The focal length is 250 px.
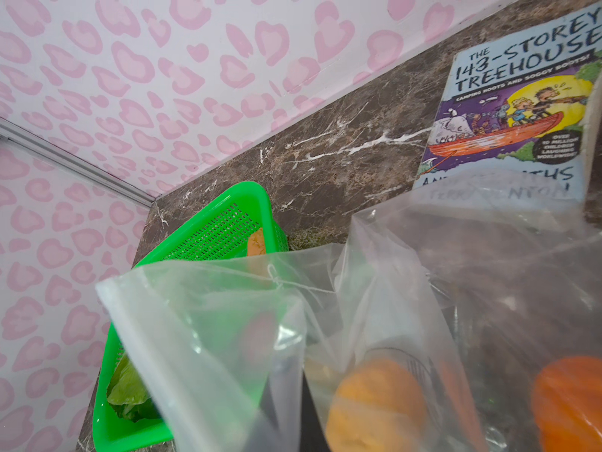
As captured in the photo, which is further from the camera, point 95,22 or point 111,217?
point 111,217

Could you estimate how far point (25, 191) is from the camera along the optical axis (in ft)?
1.932

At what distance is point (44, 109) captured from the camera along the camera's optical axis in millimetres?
538

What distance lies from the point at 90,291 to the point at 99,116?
0.436m

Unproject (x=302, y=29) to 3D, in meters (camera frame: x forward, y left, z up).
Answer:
(0.402, -0.001, 0.290)

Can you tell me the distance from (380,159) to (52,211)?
814 millimetres

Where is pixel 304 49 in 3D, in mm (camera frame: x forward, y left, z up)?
(428, -5, 277)

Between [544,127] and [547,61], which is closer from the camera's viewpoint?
[544,127]

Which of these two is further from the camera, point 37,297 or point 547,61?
point 37,297

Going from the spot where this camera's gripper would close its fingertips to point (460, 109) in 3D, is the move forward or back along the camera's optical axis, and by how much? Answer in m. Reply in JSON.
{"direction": "forward", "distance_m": 0.205}

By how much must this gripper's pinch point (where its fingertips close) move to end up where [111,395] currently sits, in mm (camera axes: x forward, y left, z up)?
(235, 254, -167)

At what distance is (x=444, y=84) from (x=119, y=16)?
0.502 m

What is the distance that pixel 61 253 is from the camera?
2.052 ft

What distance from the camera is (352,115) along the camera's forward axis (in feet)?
1.390

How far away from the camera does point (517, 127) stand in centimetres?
25.5

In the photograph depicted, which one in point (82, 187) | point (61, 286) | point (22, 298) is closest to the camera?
point (22, 298)

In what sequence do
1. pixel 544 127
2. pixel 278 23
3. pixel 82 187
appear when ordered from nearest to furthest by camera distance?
pixel 544 127
pixel 278 23
pixel 82 187

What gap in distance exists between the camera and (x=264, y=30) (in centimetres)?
40.4

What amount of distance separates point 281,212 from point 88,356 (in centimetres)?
66.2

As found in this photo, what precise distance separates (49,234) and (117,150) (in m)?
0.268

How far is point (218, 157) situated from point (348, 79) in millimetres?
353

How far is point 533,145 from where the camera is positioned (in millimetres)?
241

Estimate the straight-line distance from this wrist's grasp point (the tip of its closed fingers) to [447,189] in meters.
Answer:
0.253

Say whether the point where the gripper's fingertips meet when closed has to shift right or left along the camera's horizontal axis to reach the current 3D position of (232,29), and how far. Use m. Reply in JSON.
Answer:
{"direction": "left", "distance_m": 0.105}

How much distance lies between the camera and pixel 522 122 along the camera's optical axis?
25.4 centimetres

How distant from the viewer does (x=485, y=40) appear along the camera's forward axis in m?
0.339

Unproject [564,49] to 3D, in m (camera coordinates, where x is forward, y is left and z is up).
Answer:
(0.255, -0.245, 0.154)
